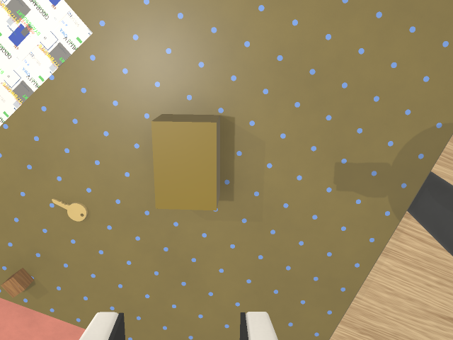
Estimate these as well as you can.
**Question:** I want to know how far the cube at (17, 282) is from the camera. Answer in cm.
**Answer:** 44.8 cm

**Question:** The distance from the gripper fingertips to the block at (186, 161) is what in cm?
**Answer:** 25.2 cm

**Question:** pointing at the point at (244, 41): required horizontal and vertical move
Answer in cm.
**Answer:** right 4.0 cm / up 11.5 cm

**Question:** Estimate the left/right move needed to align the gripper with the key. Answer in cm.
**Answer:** left 15.3 cm

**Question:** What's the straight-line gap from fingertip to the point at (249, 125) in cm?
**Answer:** 29.5 cm

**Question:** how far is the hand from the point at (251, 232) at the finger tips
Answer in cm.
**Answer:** 31.4 cm

